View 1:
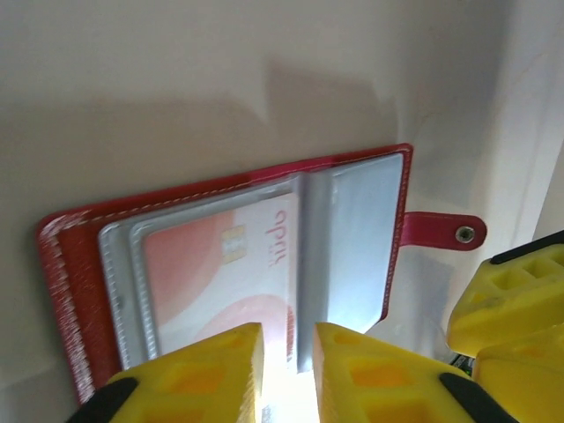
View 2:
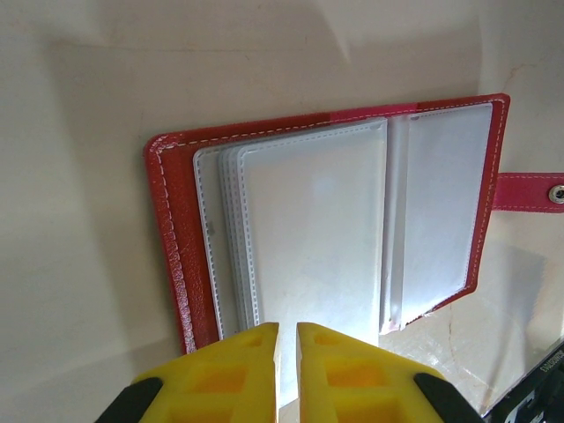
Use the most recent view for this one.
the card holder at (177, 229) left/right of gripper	Left
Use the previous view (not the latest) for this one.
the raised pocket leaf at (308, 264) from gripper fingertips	4.5 cm
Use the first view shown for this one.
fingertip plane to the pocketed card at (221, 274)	1.6 cm
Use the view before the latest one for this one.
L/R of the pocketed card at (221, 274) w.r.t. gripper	Left
